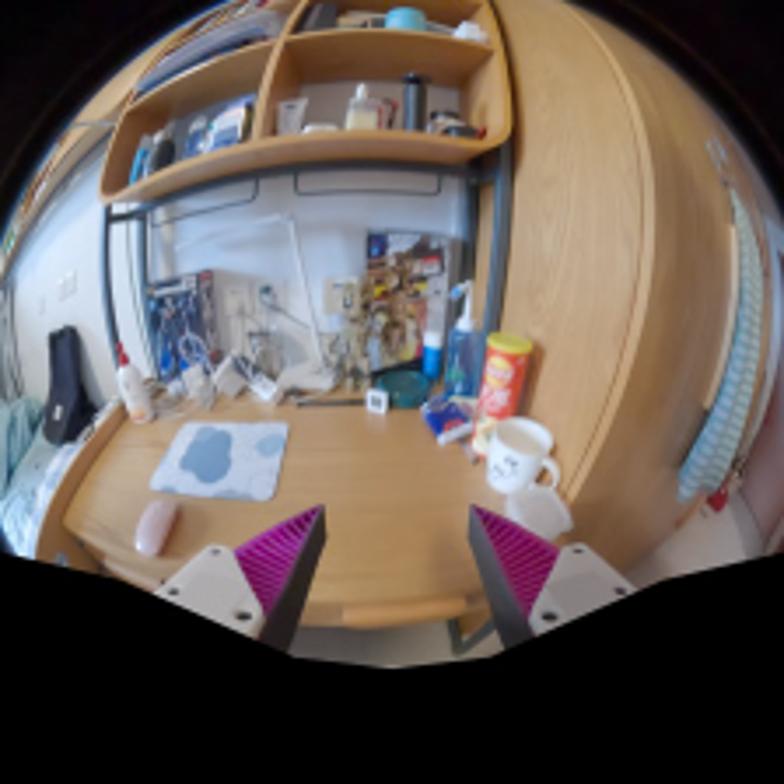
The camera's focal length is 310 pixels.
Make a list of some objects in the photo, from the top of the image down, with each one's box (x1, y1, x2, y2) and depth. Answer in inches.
white desk lamp: [248, 214, 336, 392], 30.1 in
blue pump bottle: [444, 280, 483, 399], 29.8 in
red chip canister: [472, 332, 532, 458], 20.0 in
small white clock: [368, 388, 388, 413], 26.2 in
blue snack packet: [420, 396, 472, 444], 24.5 in
white mug: [486, 416, 560, 494], 17.3 in
blue mouse pad: [150, 424, 287, 500], 18.6 in
white plastic cup: [504, 483, 574, 542], 16.2 in
pink computer mouse: [136, 500, 178, 556], 11.8 in

